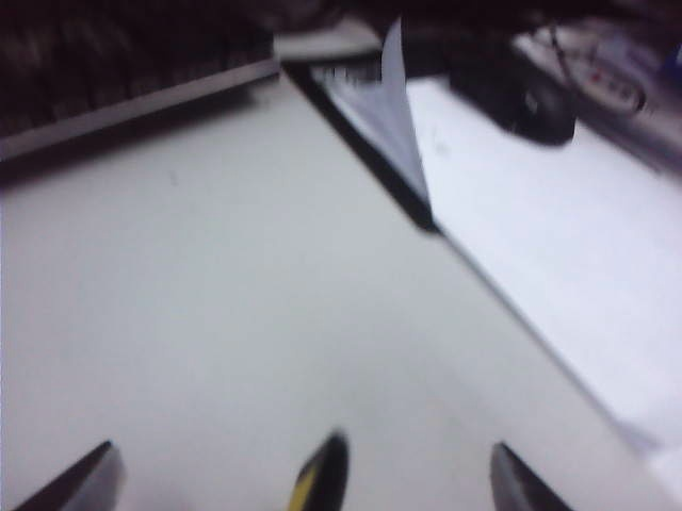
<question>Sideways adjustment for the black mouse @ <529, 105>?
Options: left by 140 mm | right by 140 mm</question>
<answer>right by 140 mm</answer>
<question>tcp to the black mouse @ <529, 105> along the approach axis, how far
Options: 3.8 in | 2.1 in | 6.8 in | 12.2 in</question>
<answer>12.2 in</answer>
